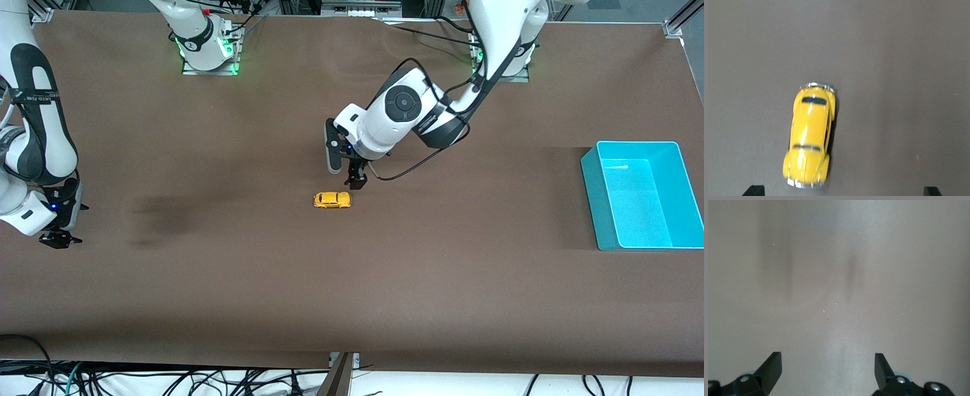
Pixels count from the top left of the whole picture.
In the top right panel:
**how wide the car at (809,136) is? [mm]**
44 millimetres

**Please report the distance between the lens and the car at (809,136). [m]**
0.283 metres

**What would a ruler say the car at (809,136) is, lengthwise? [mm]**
117 millimetres

